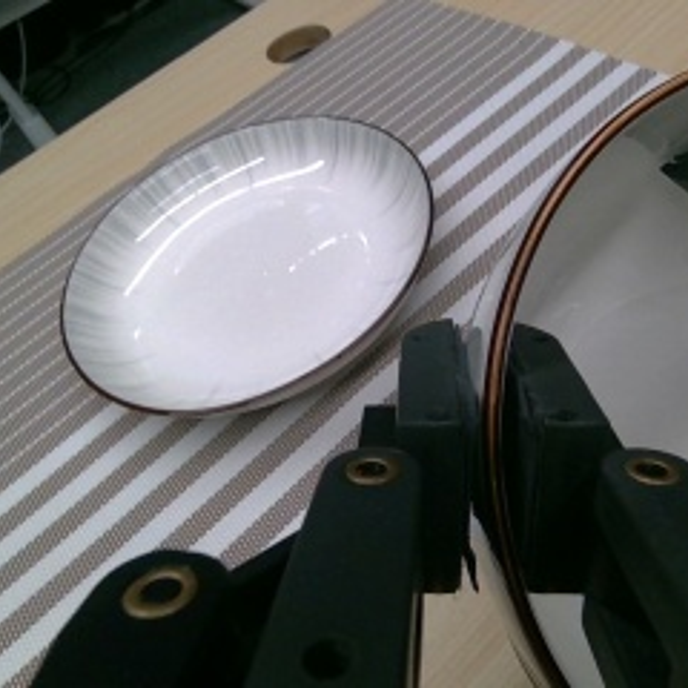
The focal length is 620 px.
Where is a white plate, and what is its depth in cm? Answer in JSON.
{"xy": [242, 279], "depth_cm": 31.0}
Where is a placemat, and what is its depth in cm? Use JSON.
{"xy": [21, 483], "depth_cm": 27.5}
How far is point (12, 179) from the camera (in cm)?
43.1
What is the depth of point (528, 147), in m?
0.33
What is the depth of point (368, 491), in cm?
6.5
